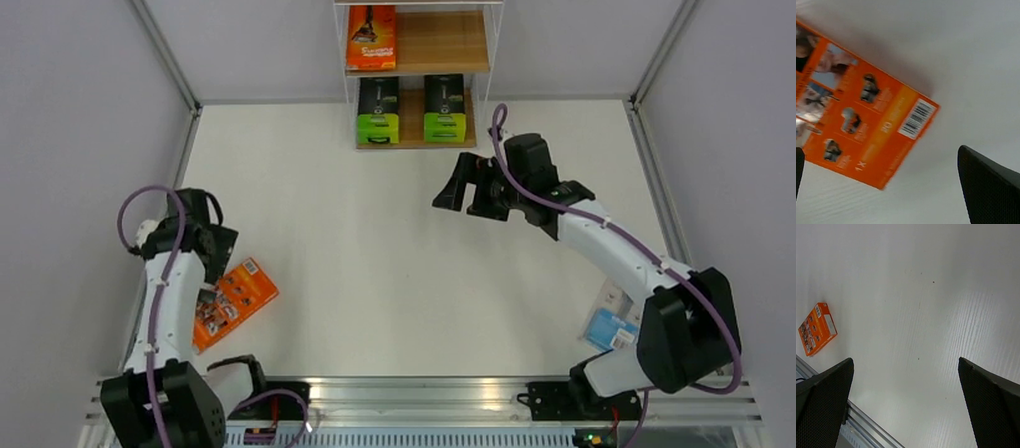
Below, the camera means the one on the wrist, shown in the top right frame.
Prompt: How far is the orange pack at pixel column 811, row 114 displaced sideways from the gripper fingers, in cm?
Response: 5.3 left

Prompt: What's the approach distance from the fingertips to the orange pack at pixel column 811, row 114, in cm?
Response: 5.5

